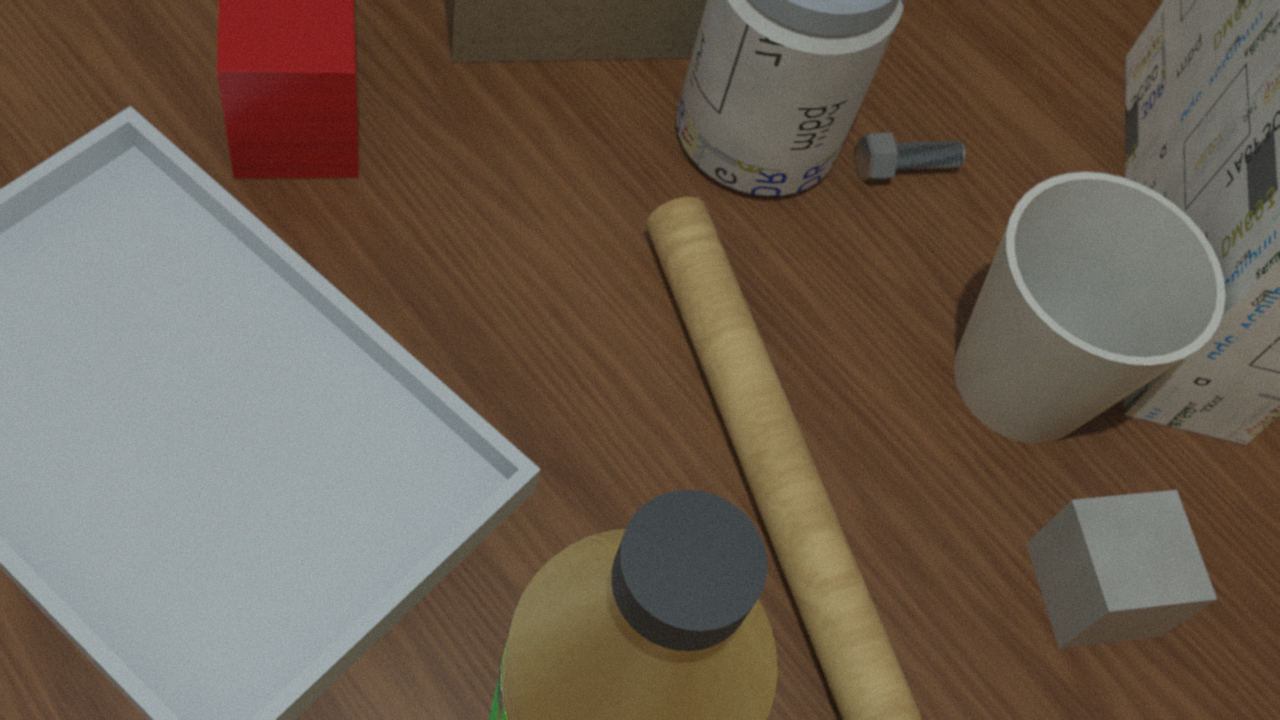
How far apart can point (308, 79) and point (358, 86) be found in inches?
3.12

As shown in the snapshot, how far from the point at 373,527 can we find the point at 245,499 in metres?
0.045

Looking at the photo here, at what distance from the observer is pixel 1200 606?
1.610ft

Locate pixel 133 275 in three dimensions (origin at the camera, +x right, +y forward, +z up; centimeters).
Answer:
(-18.9, 52.5, 3.2)

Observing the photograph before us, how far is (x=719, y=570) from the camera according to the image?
11.04 inches

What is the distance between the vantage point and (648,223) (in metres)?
0.560

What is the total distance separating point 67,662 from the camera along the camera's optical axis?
1.494 feet

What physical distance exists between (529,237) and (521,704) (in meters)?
0.274

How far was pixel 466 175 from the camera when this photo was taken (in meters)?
0.574

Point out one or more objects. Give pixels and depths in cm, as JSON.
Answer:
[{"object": "block", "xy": [1119, 569], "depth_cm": 48.5}, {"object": "bottle", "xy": [646, 622], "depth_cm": 27.8}]

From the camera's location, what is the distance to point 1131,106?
2.110 feet

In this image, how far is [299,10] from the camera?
51.9 centimetres

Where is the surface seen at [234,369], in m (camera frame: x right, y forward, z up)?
(-0.148, 0.512, -0.003)

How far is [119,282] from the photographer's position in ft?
1.713

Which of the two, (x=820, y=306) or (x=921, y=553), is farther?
(x=820, y=306)

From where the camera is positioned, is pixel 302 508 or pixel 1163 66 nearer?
pixel 302 508

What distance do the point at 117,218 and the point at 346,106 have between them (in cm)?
9.9
